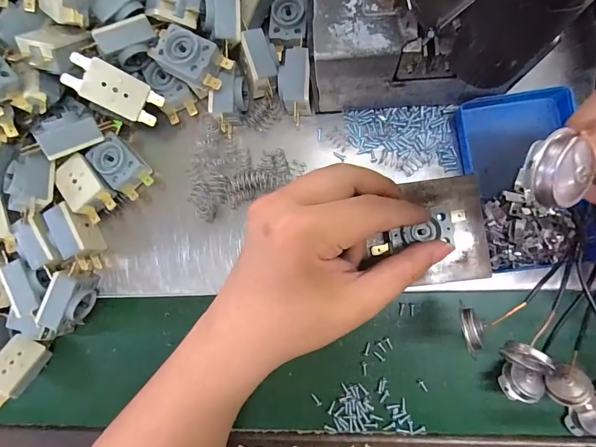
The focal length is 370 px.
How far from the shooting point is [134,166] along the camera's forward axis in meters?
0.257

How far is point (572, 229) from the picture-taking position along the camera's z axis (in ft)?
0.748

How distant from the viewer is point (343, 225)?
17.2cm

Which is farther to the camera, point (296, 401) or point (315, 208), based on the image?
point (296, 401)

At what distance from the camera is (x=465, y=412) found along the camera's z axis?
0.263m

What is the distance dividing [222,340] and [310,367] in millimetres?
99

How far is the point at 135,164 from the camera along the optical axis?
258 mm

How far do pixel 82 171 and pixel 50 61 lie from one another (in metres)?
0.069

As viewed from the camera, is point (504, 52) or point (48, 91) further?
point (48, 91)

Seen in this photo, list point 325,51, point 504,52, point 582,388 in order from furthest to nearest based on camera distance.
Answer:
point 582,388
point 325,51
point 504,52

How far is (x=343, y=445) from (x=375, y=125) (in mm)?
228

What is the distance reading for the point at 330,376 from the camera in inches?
10.71

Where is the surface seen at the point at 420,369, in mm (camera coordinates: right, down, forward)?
(88, 105, 267)

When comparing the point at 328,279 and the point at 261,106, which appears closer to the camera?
the point at 328,279

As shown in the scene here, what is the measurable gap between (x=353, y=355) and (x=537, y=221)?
154 mm

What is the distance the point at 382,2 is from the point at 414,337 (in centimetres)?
21.6

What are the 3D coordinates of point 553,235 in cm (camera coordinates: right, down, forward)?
(16.1, 0.8, 23.2)

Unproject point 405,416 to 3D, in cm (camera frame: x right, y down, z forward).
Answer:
(7.7, 13.8, 26.4)

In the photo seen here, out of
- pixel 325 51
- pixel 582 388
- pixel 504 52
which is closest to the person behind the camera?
pixel 504 52

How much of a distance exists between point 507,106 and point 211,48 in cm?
19.0

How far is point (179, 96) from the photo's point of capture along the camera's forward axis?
0.262 m

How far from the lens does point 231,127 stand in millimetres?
270

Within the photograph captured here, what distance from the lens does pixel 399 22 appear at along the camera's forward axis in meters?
0.186
